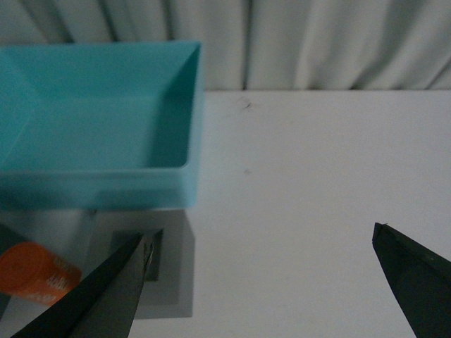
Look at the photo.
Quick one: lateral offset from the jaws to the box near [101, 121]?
left 21.6 cm
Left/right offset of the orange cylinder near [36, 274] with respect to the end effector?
left 17.7 cm
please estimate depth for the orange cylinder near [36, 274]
approximately 24.8 cm
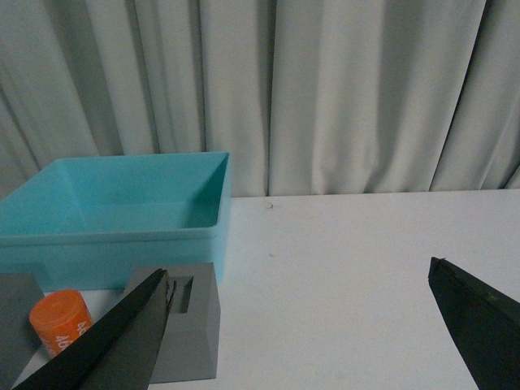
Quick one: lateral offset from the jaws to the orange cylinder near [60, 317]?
left 19.6 cm
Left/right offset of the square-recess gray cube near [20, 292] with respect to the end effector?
left 25.8 cm
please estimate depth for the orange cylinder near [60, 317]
approximately 30.0 cm
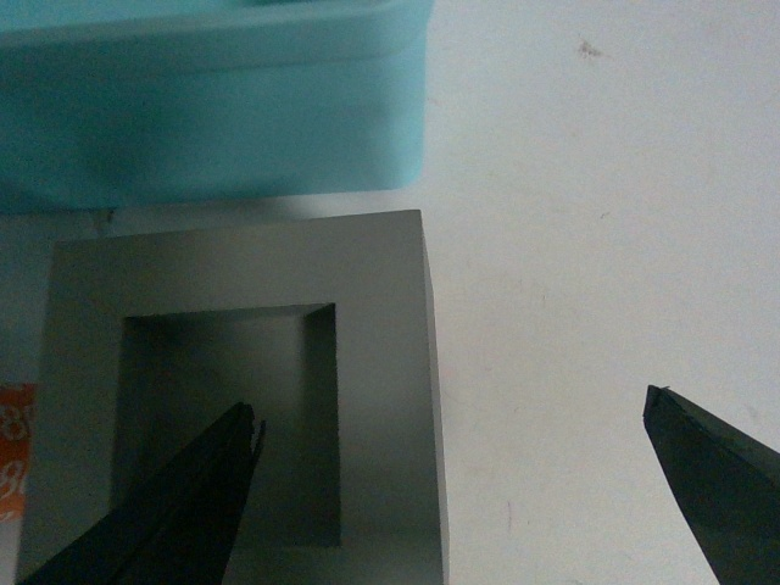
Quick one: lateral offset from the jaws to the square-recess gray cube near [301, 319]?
left 2.9 cm
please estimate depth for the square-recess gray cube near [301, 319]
approximately 11.6 cm
